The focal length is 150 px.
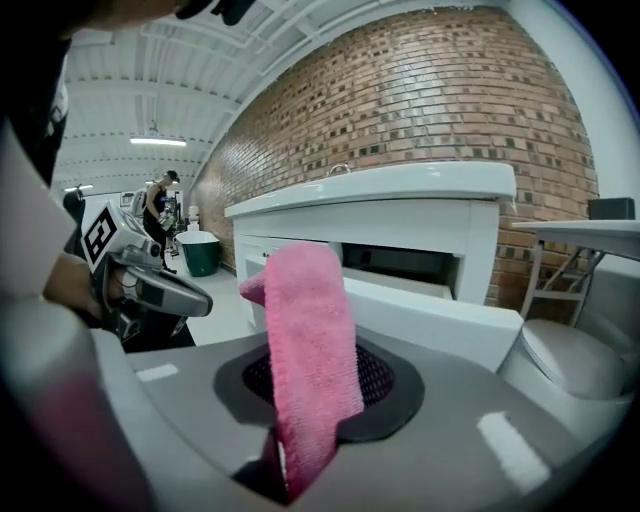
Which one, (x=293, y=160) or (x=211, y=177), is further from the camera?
(x=211, y=177)

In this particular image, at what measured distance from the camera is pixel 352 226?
33.1 centimetres

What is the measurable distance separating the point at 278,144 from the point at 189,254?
1953 mm

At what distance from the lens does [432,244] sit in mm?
233

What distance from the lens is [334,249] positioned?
390mm

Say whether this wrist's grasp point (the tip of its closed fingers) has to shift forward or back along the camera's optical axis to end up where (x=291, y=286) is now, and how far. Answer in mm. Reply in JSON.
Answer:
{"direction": "back", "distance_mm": 31}

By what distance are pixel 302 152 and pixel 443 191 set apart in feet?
3.615

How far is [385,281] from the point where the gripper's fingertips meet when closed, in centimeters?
27.2

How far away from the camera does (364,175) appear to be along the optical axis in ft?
0.848

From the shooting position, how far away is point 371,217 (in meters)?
0.300

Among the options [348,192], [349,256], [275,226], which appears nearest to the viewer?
[348,192]

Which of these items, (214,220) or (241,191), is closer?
(241,191)

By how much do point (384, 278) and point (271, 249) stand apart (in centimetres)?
40.3

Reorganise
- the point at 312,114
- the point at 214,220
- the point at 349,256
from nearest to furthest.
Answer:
the point at 349,256 < the point at 312,114 < the point at 214,220

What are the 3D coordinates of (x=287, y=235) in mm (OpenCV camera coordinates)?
(-111, -59, 480)

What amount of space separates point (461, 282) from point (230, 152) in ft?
9.461

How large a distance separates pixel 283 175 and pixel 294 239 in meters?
0.946

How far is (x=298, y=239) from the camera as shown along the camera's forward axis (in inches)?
17.95

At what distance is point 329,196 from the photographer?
31.4cm

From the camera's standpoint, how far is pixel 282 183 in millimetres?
1173

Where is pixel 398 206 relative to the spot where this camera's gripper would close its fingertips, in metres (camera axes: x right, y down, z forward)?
(0.152, -0.142, 0.155)

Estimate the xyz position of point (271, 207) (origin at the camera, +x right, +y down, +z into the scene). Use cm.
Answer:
(-16.0, -14.7, 45.4)

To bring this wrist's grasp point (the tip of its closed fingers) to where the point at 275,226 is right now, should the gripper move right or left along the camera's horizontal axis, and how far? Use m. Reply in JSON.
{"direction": "left", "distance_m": 0.156}

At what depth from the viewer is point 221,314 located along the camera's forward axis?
115.3 cm

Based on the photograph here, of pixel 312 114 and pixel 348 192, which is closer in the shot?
pixel 348 192

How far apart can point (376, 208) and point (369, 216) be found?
0.072 feet

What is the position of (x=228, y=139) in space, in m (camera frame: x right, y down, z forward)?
(-1.596, -1.954, 1.969)
